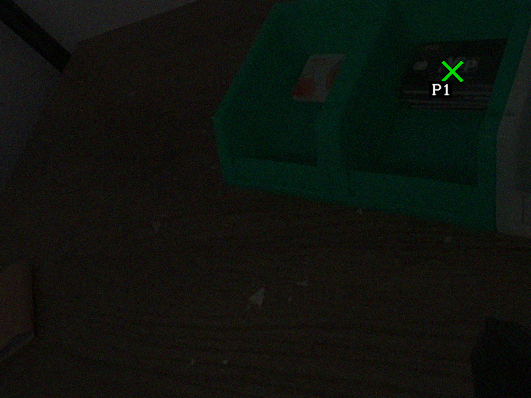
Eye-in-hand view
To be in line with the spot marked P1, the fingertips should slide 0.189m right.
